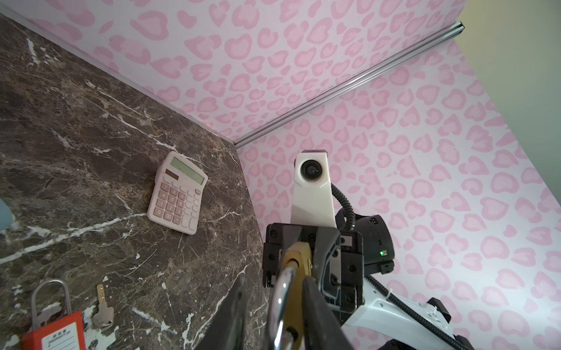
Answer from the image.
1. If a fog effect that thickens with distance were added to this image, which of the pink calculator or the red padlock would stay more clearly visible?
the red padlock
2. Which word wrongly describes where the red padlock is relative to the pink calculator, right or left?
right
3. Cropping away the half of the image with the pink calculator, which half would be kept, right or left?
right
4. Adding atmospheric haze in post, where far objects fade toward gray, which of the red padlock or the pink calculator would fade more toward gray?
the pink calculator
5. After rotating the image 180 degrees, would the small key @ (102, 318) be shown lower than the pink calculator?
no
